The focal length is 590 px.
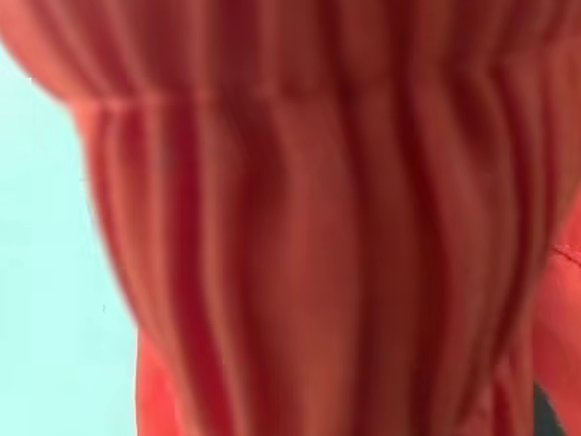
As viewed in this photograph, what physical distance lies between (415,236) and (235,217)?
17 mm

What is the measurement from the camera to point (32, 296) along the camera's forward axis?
25.4 cm

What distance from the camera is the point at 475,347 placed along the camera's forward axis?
5.9 cm

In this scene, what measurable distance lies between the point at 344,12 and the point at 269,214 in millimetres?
19

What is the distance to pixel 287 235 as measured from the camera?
0.179 feet

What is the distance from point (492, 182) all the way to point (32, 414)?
236 millimetres

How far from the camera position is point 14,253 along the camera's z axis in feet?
0.865

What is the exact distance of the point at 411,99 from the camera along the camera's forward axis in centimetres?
5.3

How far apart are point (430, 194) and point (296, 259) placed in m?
0.014

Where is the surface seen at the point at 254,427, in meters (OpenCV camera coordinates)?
(-0.004, 0.021, 0.059)

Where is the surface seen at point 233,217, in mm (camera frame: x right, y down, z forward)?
(-5, 0, 55)

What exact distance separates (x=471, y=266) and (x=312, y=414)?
0.069 ft

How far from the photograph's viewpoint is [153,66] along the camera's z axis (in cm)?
5.2

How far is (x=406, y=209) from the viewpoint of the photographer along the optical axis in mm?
54

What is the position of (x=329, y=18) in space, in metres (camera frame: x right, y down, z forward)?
(0.003, -0.017, 0.050)

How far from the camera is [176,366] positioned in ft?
0.201

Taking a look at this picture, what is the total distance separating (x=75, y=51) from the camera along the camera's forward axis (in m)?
0.052

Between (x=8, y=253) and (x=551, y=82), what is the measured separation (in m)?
0.259
